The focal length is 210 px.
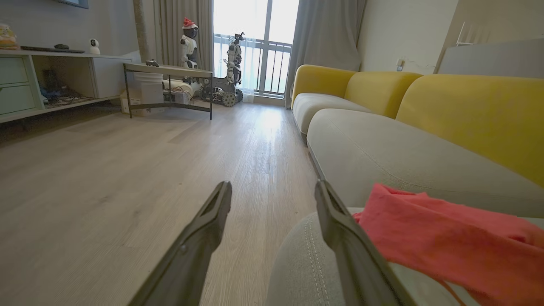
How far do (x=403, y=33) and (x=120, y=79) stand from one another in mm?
2792

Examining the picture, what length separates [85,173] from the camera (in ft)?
3.288

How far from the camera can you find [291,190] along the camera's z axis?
42.37 inches

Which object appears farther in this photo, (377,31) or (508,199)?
(377,31)

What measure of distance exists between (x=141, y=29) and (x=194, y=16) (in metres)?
0.899

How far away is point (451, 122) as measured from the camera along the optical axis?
1.009 meters

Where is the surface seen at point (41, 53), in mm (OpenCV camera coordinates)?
(-1442, -623, 1260)

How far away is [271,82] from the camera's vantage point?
12.506 feet

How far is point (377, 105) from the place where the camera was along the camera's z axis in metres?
1.736

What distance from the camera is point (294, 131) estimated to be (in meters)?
2.172

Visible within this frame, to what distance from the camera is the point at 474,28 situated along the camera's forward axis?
148.4 centimetres

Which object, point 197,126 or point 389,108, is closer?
point 389,108

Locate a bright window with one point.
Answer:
(258, 43)

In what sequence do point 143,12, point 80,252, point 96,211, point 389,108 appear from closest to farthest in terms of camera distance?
point 80,252, point 96,211, point 389,108, point 143,12

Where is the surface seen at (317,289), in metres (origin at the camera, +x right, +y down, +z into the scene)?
(0.053, 0.154, 0.234)

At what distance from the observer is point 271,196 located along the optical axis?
3.315 ft

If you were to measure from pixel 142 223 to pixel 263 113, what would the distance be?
2308 millimetres

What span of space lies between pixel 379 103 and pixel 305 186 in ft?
3.553
